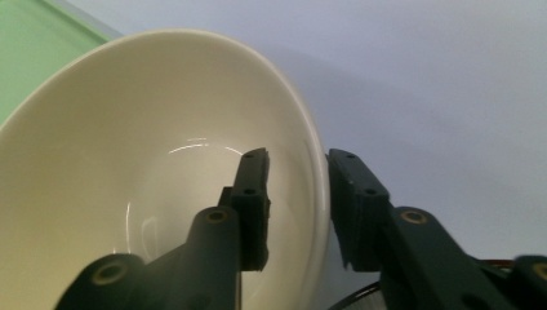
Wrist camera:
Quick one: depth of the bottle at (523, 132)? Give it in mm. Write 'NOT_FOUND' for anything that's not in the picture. NOT_FOUND
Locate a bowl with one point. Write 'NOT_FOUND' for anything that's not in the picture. (160, 187)
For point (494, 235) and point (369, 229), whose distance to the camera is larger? point (494, 235)
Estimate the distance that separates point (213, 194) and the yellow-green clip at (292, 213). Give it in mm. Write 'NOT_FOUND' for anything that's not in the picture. NOT_FOUND
